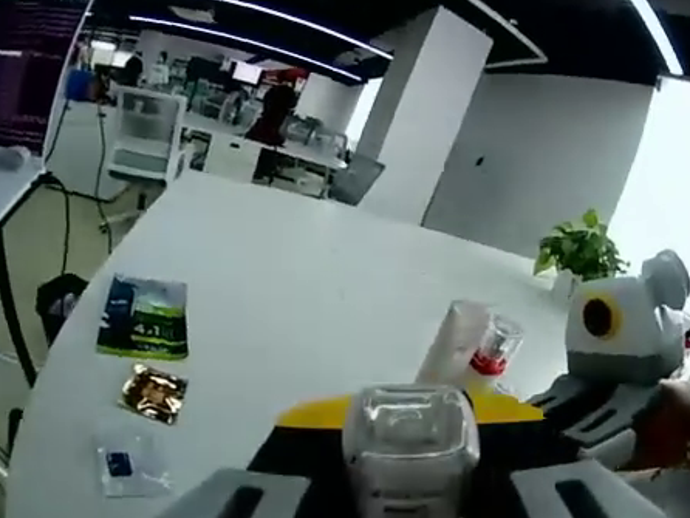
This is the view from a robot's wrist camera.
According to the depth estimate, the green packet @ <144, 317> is 35.7 cm from the camera.
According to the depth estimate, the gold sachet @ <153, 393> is 27.1 cm from the camera.
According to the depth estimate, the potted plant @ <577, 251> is 95.1 cm from the camera.
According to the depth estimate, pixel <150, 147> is 161.9 cm from the camera.
